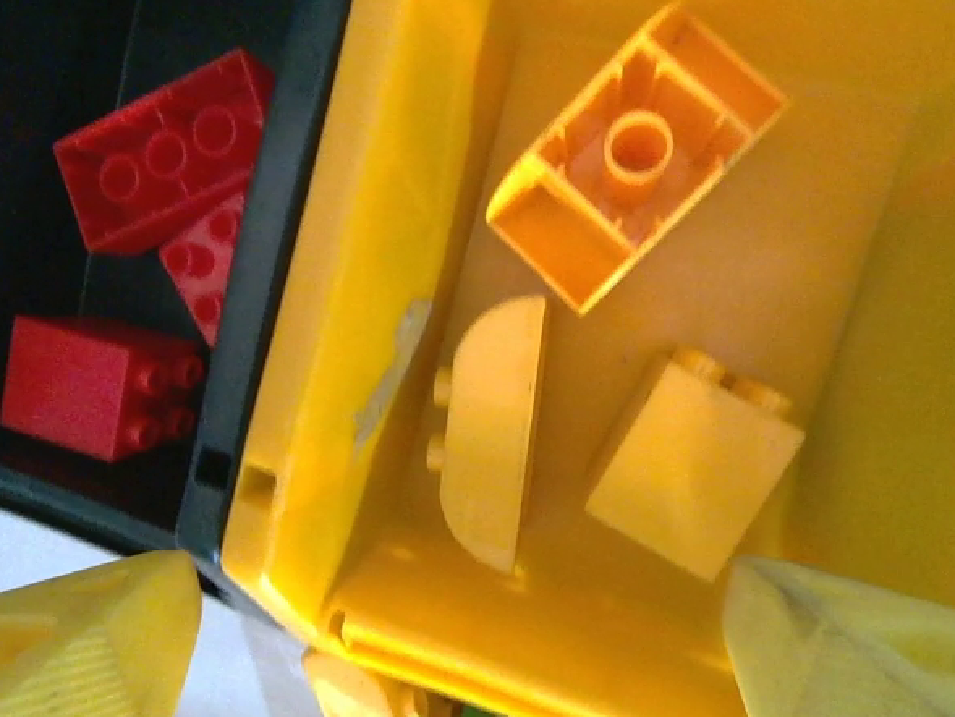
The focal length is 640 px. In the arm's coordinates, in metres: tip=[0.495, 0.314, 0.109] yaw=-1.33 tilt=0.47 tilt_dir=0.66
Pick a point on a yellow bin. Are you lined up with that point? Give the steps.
Yellow bin: pixel (343, 292)
Spot straight below the gripper: (508, 496)
Offset right in the picture ≈ -0.022 m
Offset up in the picture ≈ 0.044 m
Picture right, in the arm's axes = (cos(yaw), sin(yaw)) = (cos(-1.33), sin(-1.33)) = (0.238, -0.971)
Picture up, in the arm's axes = (-sin(yaw), cos(yaw)) = (0.971, 0.238)
Move = offset right * picture right + offset up * picture up = -0.022 * (0.238, -0.971) + 0.044 * (0.971, 0.238) = (0.037, 0.032) m
Target = tip + move = (0.495, 0.314) + (0.037, 0.032) = (0.532, 0.346) m
Distance to move = sqrt(0.037^2 + 0.032^2) = 0.049 m
Lined up (within 0.02 m)? 0.049 >= 0.02, so no
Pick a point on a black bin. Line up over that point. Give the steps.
Black bin: pixel (271, 275)
Spot straight below the gripper: (508, 496)
Offset right in the picture ≈ -0.035 m
Offset up in the picture ≈ 0.047 m
Picture right, in the arm's axes = (cos(yaw), sin(yaw)) = (cos(-1.33), sin(-1.33)) = (0.238, -0.971)
Picture up, in the arm's axes = (-sin(yaw), cos(yaw)) = (0.971, 0.238)
Move = offset right * picture right + offset up * picture up = -0.035 * (0.238, -0.971) + 0.047 * (0.971, 0.238) = (0.037, 0.045) m
Target = tip + move = (0.495, 0.314) + (0.037, 0.045) = (0.532, 0.359) m
Distance to move = sqrt(0.037^2 + 0.045^2) = 0.058 m
Lined up already (within 0.02 m)? 0.058 >= 0.02, so no
